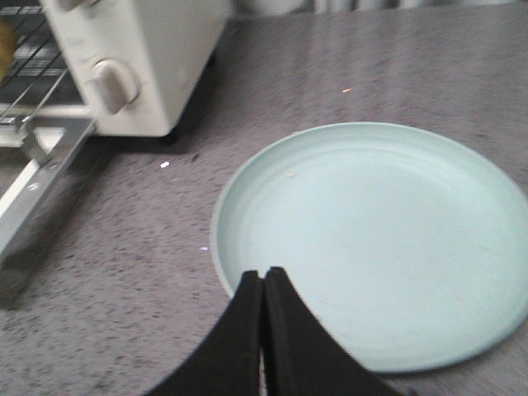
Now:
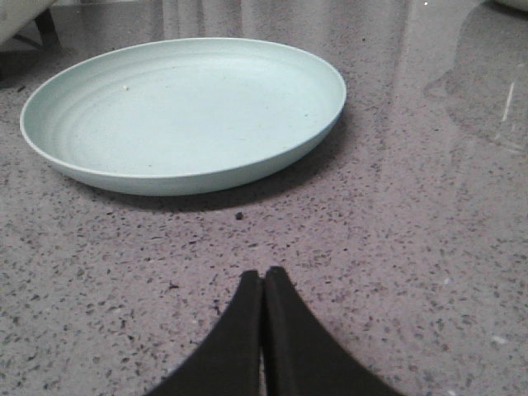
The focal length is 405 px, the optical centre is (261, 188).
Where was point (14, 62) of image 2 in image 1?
[185, 113]
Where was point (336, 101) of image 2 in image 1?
[525, 254]
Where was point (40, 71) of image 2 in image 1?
[209, 130]
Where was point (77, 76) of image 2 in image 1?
[252, 168]
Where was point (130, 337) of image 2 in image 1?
out of view
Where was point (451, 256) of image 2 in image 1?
out of view
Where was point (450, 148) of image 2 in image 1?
out of view
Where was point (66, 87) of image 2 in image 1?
[243, 182]
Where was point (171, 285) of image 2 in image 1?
out of view
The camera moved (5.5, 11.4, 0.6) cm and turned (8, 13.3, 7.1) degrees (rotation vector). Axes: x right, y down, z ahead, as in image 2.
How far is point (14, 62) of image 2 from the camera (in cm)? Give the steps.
Match in image 1: (185, 113)
Lens distortion: small
Without the rotation = (185, 113) rotated by (-8, -13.3, -7.1) degrees = (77, 184)
Disparity in y = 184 - 62 = 122 px
Pixels from centre = 184 - 188 = -4 px
Depth = (focal length · move down - pixels from centre · move ahead) / disparity = (405 · 11.4 - (-4) · 0.6) / 122 = (4617 - (-2.4)) / 122 = 4619.4 / 122 = 37.9 cm
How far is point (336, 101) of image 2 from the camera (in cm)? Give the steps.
Match in image 1: (525, 254)
Lens distortion: small
Without the rotation = (525, 254) rotated by (-8, -13.3, -7.1) degrees = (420, 278)
Disparity in y = 278 - 101 = 177 px
Pixels from centre = 278 - 188 = 90 px
Depth = (focal length · move down - pixels from centre · move ahead) / disparity = (405 · 11.4 - 90 · 0.6) / 177 = (4617 - 54) / 177 = 4563 / 177 = 25.8 cm
